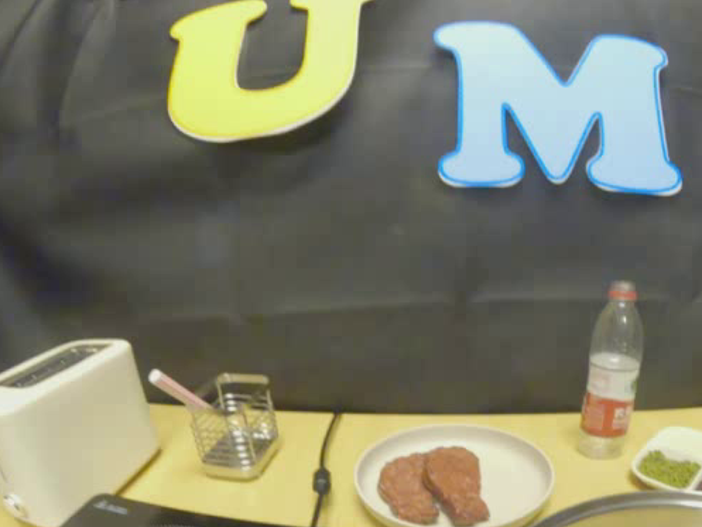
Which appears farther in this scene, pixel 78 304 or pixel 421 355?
pixel 78 304

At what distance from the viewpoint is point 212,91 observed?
0.66 m

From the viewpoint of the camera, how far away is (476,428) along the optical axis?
501 millimetres

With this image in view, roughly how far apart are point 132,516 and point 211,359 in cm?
36.0

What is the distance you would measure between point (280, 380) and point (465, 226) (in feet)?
1.22

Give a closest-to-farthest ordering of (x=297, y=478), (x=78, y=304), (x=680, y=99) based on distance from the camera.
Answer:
(x=297, y=478) < (x=680, y=99) < (x=78, y=304)

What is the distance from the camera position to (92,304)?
0.70 metres

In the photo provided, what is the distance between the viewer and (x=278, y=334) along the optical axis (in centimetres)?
65.2

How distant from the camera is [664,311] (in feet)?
1.79

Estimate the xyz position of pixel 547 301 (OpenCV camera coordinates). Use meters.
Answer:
(0.275, 0.054, 0.591)

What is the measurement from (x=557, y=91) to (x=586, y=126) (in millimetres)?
75

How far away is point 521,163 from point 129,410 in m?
0.64

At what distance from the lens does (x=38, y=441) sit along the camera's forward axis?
0.34 metres

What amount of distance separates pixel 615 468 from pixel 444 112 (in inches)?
22.91

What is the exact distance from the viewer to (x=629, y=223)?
56.1 centimetres

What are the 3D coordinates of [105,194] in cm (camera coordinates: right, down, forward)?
(-41.8, -15.4, 68.5)

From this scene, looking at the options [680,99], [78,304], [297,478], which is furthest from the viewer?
[78,304]

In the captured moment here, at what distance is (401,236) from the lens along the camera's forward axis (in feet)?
2.04

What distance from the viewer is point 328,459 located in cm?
51.5

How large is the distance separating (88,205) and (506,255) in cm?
68.5

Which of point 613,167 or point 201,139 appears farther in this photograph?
point 201,139

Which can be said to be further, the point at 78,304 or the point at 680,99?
the point at 78,304

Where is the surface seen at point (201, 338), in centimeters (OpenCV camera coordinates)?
(-23.6, 12.2, 67.0)
